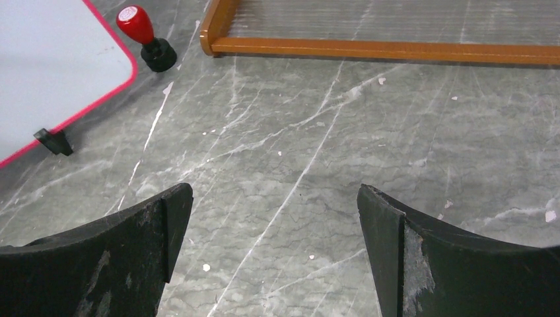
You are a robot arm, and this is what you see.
1. If the gripper moves 20cm straight forward, do its fingertips undershoot the position level with the red-topped knob at pixel 133,20?
Yes
2. If the fingertips moved straight toward the whiteboard at pixel 69,63 and could travel 50cm, would they fall short of it?
No
3. To withdraw sideways from the red-topped knob at pixel 133,20, should the gripper move to the left or to the right?
Right
